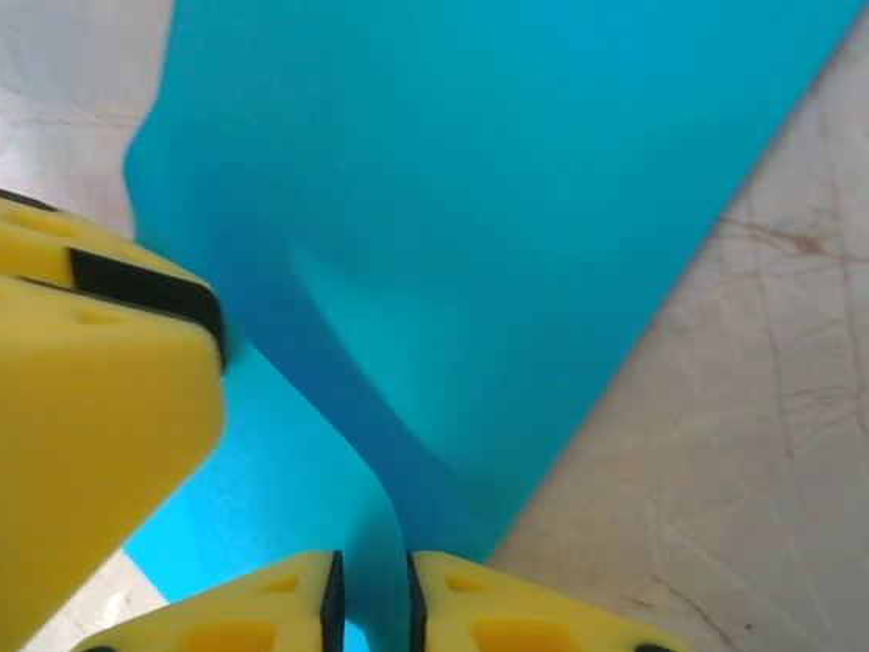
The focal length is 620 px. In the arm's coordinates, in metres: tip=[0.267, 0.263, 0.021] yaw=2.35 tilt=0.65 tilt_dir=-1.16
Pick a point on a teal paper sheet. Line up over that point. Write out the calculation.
Teal paper sheet: at (440, 189)
Going straight down, the gripper lands at: (405, 554)
Gap right in the image ≈ 0.005 m
Gap up in the image ≈ 0.058 m
Image right, in the arm's axes = (cos(yaw), sin(yaw)) = (cos(2.35), sin(2.35)) = (-0.703, 0.711)
Image up, in the arm's axes = (-sin(yaw), cos(yaw)) = (-0.711, -0.703)
Move = gap right × image right + gap up × image up = 0.005 × (-0.703, 0.711) + 0.058 × (-0.711, -0.703) = (-0.045, -0.037) m
Goal = tip + move = (0.267, 0.263) + (-0.045, -0.037) = (0.222, 0.226) m
Length of the move = √((-0.045)² + (-0.037)²) = 0.058 m
Lined up already (within 0.02 m)? 0.058 ≥ 0.02, so no
